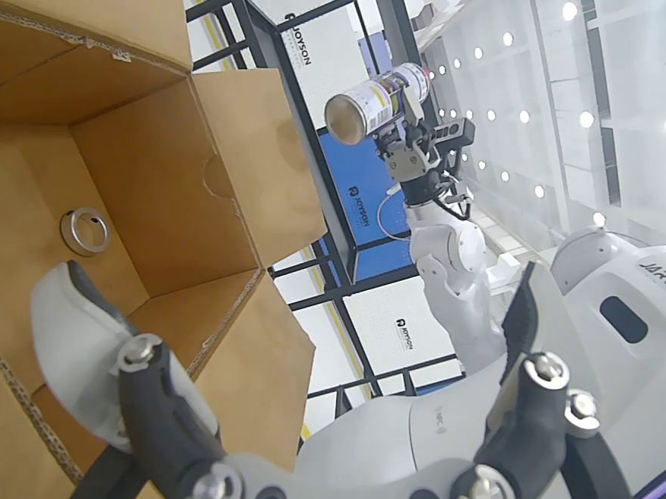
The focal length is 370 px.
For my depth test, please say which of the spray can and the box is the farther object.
The spray can
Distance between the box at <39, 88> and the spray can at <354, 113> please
0.304 metres
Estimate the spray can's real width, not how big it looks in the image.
0.057 metres
